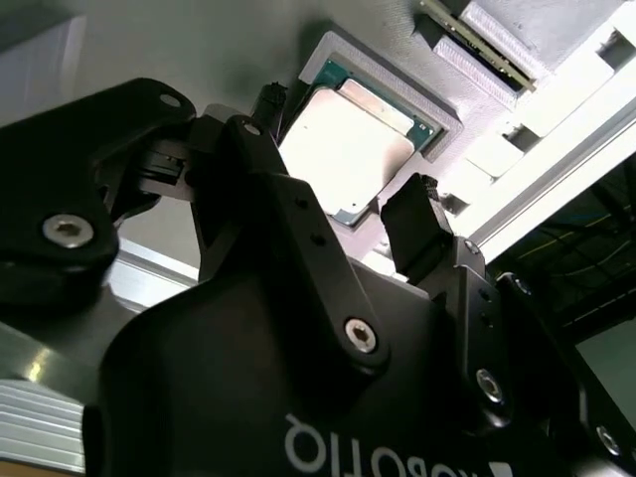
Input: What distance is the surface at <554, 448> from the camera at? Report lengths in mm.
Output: 84 mm
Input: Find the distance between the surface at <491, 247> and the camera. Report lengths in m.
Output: 0.20 m
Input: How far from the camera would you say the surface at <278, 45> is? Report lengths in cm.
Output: 13 cm
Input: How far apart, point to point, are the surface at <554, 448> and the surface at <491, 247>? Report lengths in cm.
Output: 13 cm
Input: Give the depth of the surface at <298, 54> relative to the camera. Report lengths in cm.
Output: 14 cm
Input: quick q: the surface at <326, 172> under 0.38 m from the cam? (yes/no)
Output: Yes
